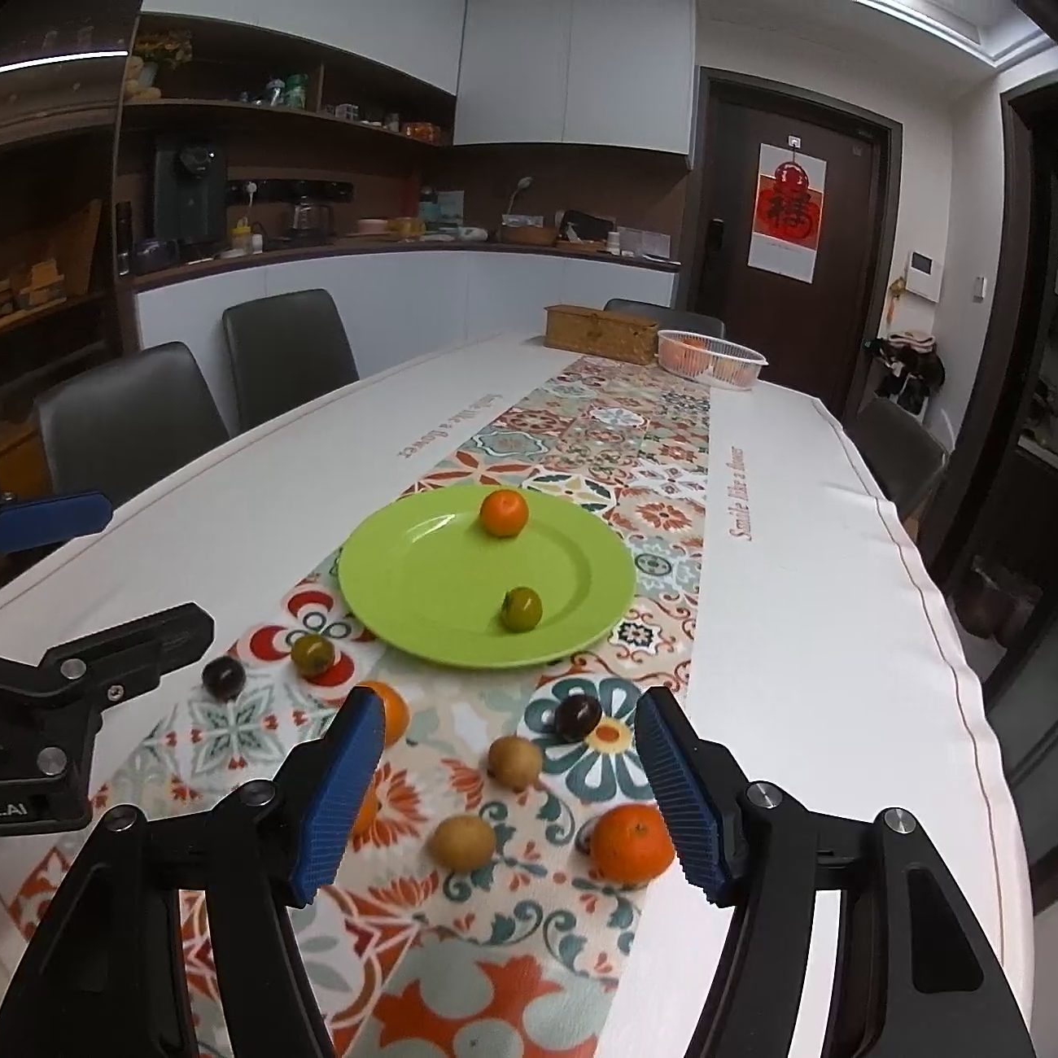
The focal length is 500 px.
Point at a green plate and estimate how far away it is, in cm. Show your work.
Pixel: (423, 574)
Endpoints: (338, 568), (634, 585)
Apparent span = √((634 - 338)² + (585 - 568)²) = 296 px
Actual span ≈ 21.8 cm
Distance from the camera = focal length × actual span / apparent span = 500 × 21.8 / 296 = 36.8 cm
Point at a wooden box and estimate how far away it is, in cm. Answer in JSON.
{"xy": [577, 328], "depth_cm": 108.3}
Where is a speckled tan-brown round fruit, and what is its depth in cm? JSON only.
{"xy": [460, 842], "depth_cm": 19.8}
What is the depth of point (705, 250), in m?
1.964
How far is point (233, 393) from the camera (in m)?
1.068
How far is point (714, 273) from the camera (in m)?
2.010
